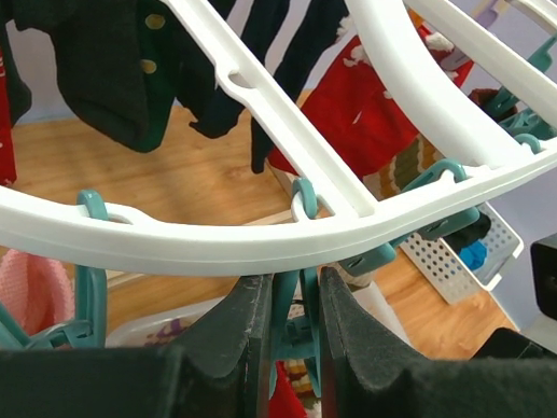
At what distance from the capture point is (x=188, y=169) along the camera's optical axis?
716mm

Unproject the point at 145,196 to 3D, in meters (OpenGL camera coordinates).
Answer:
(-0.184, 0.017, -0.656)

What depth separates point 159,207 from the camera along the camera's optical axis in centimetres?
65.4

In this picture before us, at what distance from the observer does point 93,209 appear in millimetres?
112

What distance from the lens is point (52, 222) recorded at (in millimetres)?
106

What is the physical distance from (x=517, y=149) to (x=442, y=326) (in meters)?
0.644

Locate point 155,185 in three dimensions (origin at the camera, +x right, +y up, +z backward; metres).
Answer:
(-0.175, 0.033, -0.673)

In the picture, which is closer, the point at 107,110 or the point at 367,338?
the point at 367,338

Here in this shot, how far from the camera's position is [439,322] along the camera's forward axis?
0.762 metres

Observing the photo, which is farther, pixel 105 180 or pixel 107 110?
pixel 105 180

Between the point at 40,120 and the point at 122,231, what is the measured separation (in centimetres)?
62.9

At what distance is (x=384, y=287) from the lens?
754 mm

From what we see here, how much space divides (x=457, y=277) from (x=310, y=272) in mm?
699

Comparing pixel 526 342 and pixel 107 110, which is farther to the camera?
pixel 107 110

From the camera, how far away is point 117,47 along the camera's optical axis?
0.408 meters

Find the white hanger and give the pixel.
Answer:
(157, 247)

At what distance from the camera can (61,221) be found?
106 mm

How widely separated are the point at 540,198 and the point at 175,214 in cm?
65.0
